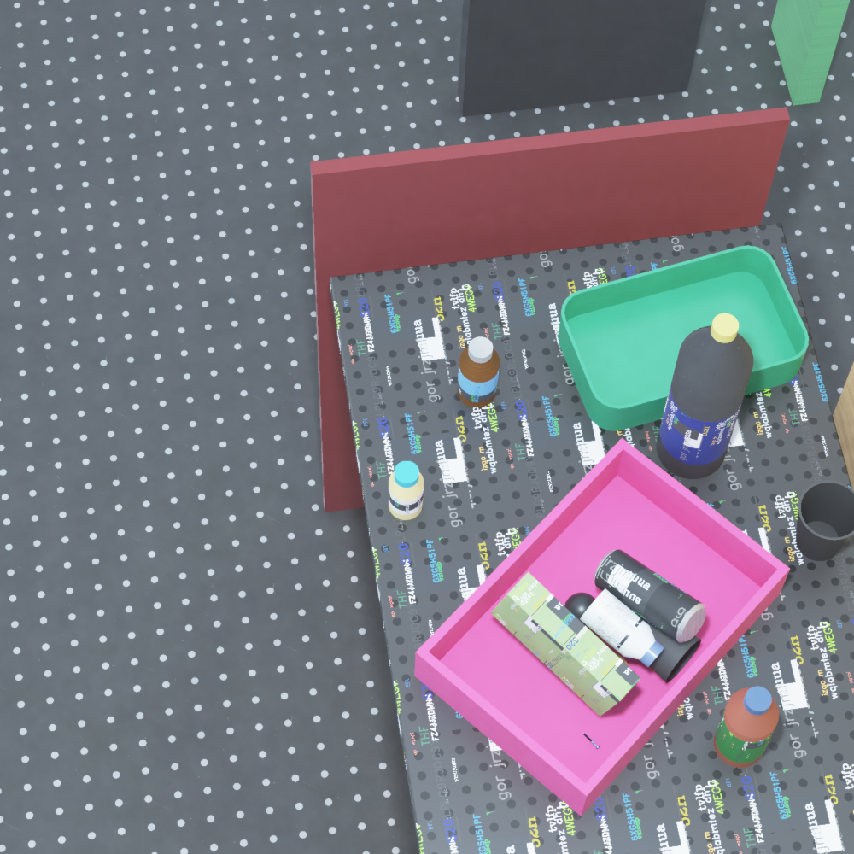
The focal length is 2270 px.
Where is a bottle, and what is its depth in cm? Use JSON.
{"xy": [622, 628], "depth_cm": 264.1}
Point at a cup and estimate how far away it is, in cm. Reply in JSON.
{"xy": [825, 519], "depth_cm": 281.2}
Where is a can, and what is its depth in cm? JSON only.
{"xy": [650, 595], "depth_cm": 264.4}
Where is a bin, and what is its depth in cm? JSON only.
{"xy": [652, 322], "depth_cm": 294.4}
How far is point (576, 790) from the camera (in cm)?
258.6
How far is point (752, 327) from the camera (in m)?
2.94
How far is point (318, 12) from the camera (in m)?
4.27
